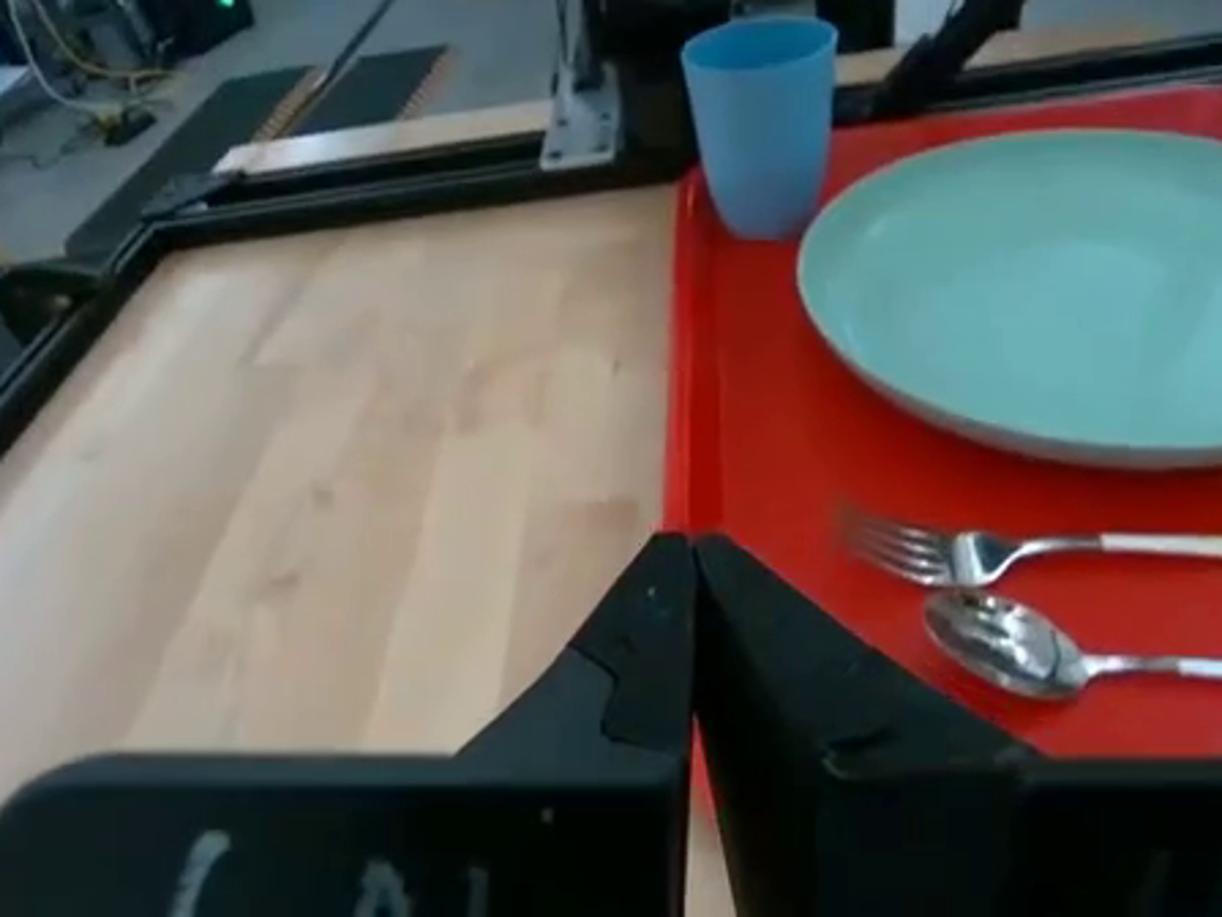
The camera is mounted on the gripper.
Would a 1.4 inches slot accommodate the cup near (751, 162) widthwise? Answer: no
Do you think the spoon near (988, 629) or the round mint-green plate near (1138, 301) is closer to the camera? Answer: the spoon
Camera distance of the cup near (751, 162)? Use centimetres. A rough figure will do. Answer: 47 centimetres
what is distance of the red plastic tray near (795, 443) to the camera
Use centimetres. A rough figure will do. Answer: 38 centimetres
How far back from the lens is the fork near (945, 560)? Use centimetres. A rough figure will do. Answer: 31 centimetres
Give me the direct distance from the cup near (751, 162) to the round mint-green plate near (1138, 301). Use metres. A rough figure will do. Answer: 0.20 metres
